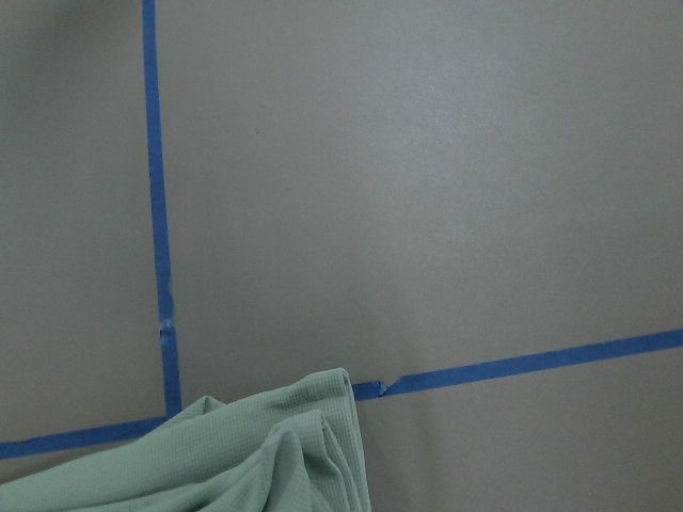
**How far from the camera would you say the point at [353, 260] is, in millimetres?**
Maybe 318 mm.

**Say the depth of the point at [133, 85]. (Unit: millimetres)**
Somewhere near 366 mm.

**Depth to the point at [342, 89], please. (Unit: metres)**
Roughly 0.354 m.

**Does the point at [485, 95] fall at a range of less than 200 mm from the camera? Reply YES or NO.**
NO

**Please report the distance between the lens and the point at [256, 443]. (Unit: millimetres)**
Depth: 275 mm.

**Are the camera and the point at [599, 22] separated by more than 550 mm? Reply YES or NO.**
NO

